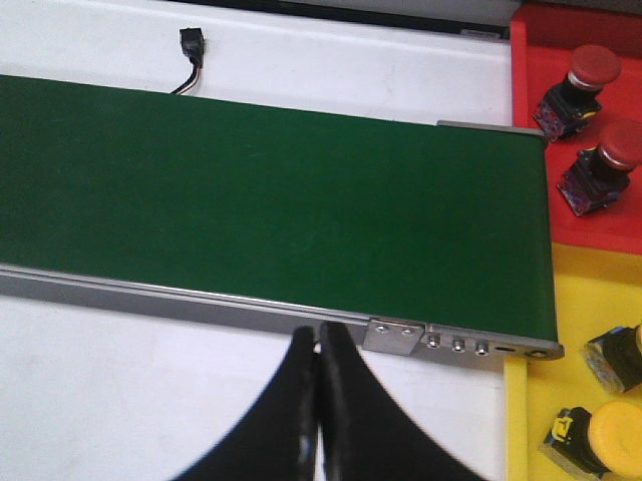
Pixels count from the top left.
Of the spot at pixel 91,462 and the spot at pixel 266,465, the more remote from the camera is the spot at pixel 91,462.
The spot at pixel 232,374 has a depth from the camera of 346 millimeters.
Measured from the camera, the spot at pixel 170,191 is 333 millimeters away.
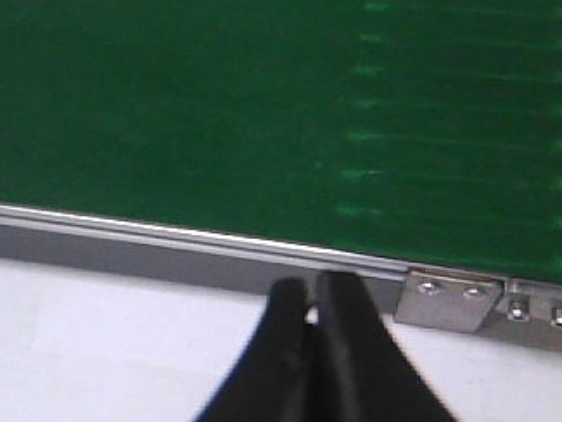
Of the spot at pixel 412,377 and the spot at pixel 95,391, the more remote from the camera is the spot at pixel 95,391.
The spot at pixel 217,275 has a depth from the camera of 346 millimeters.
Measured from the camera, the spot at pixel 210,47 is 328 millimeters away.
